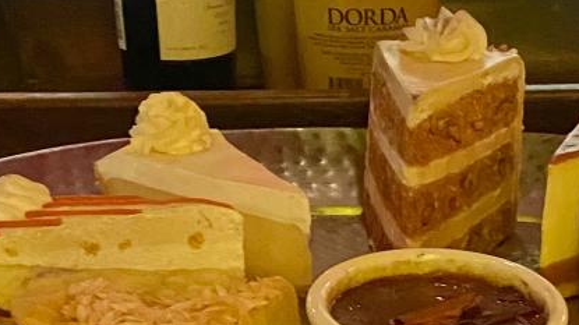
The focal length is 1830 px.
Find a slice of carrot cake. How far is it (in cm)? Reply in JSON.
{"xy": [444, 138], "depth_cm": 84.2}
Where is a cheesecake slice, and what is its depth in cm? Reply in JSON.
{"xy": [80, 242], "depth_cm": 75.1}
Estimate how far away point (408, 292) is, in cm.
75.1
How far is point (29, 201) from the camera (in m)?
0.761
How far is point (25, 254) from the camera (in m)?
0.753
